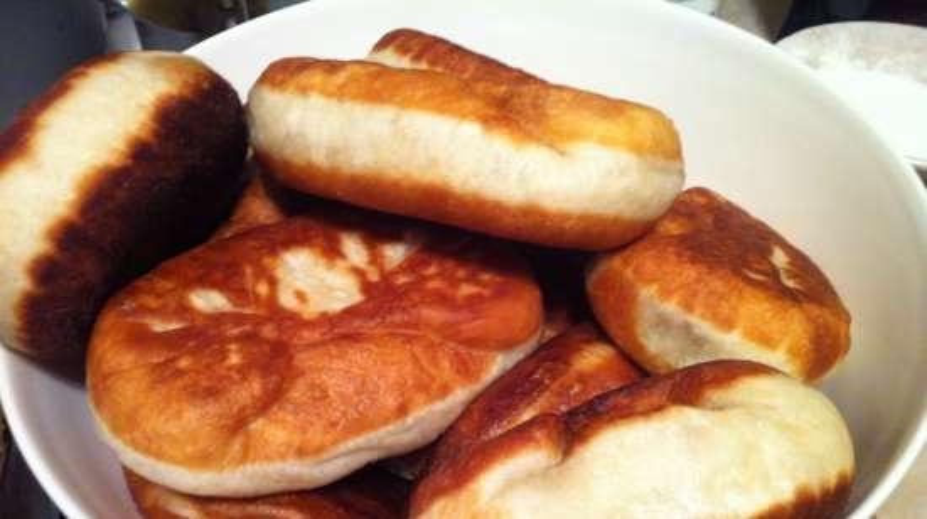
### Looking at this photo, what's the depth of point 846,139?
A) 0.718 m
B) 0.451 m
B

### How far is the golden brown bun at 304,351 away from point 278,278?
A) 0.175 m
B) 0.017 m
C) 0.037 m
D) 0.080 m
C

### dist point 27,174 to point 846,139?
A) 0.135 m
B) 0.236 m
C) 0.412 m
B

### Tell me how far into the scene the golden brown bun at 304,351 sits, measured from the camera.
A) 0.109 m
B) 0.166 m
C) 0.254 m
D) 0.389 m
D

### what depth is point 27,174 at
A) 0.218 m
B) 0.388 m
B

### Does the gap between the lens and point 59,255 exceed 0.8 m?
A) Yes
B) No
B

